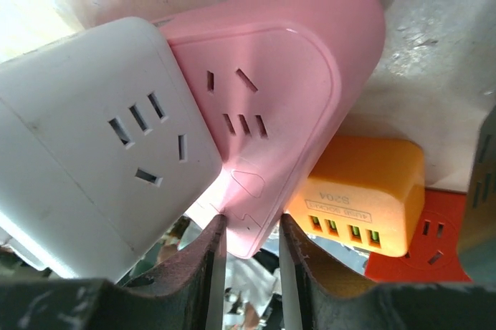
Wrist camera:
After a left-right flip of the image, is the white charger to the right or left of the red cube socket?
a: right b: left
a: right
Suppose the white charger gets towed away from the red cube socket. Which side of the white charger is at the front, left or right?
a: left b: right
a: left
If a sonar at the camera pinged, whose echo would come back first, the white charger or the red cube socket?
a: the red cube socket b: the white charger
b: the white charger
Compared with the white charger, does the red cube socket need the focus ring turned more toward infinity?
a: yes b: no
a: yes
